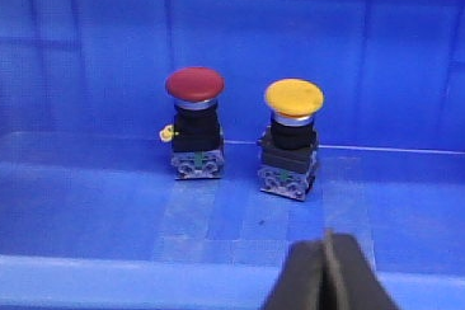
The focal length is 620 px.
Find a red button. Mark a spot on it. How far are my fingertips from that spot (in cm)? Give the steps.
Where the fingertips would meet: at (324, 284), depth ≈ 11.7 cm
Red button: at (196, 87), depth ≈ 40.5 cm
Forward = object depth − fingertip depth = 40.5 − 11.7 = 28.8 cm
Right of the fingertips ≈ -8.2 cm
Down from the fingertips ≈ -5.0 cm
Straight-line distance = √(forward² + right² + down²) = √(28.8² + (-8.2)² + (-5.0)²) = 30.4 cm
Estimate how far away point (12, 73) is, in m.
0.446
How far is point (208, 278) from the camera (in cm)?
14.6
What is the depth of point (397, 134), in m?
0.472
